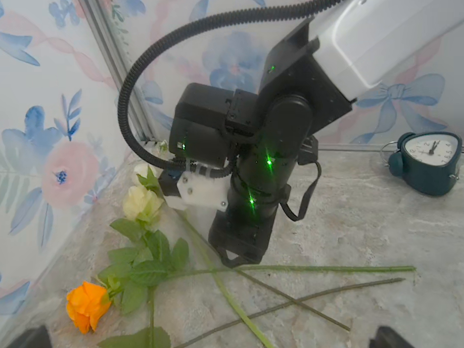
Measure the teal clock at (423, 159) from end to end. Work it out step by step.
Physical span: about 9.2 cm
Edges: (419, 191), (428, 132)
Apparent span = sqrt((428 - 419)^2 + (191 - 132)^2) = 60 px
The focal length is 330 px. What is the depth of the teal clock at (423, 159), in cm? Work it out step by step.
Distance from the camera = focal length * physical span / apparent span = 330 * 9.2 / 60 = 50.6 cm
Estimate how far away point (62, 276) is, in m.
0.579
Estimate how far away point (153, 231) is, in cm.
58.3
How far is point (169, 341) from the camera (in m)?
0.445
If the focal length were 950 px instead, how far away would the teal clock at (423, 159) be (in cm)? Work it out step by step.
Distance from the camera = focal length * physical span / apparent span = 950 * 9.2 / 60 = 145.7 cm
